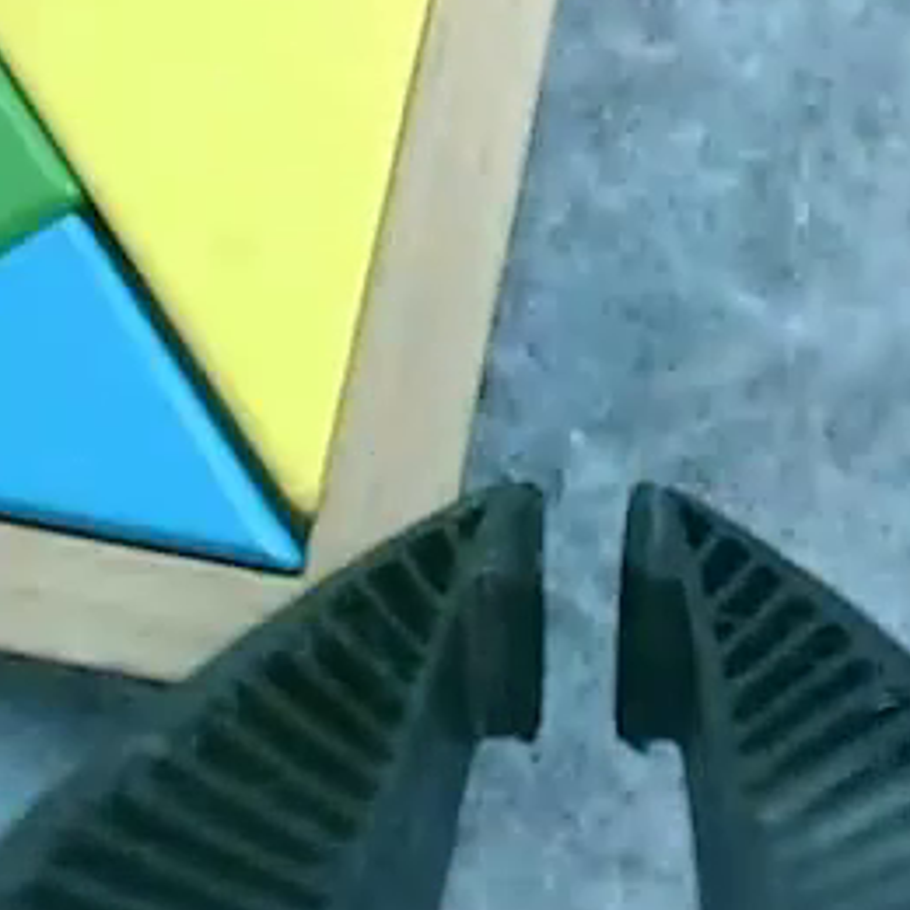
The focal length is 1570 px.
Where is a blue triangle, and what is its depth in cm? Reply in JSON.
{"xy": [26, 397], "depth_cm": 12.4}
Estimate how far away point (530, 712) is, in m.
0.115
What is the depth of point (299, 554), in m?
0.124
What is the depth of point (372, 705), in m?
0.099
